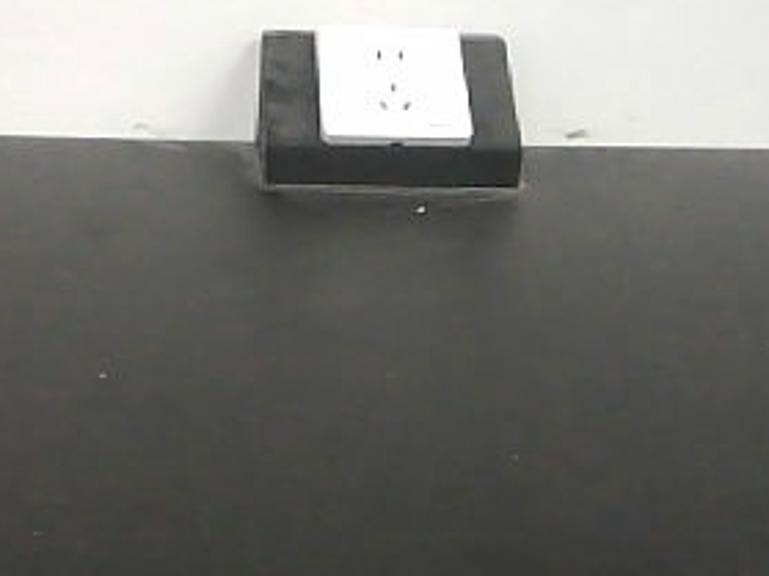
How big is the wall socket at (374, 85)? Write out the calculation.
True size ≈ 8.5 cm
Edge pixels: (321, 85), (467, 85)
Size in pixels = 467 - 321 = 146 px
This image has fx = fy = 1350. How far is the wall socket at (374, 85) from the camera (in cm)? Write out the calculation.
Distance from the camera = focal length × true size / size in pixels = 1350 × 8.5 / 146 = 78.6 cm
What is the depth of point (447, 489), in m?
0.47
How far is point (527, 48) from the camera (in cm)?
83.2
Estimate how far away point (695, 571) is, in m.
0.43
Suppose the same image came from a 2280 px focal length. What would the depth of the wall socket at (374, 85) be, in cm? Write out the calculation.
Distance from the camera = focal length × true size / size in pixels = 2280 × 8.5 / 146 = 132.7 cm
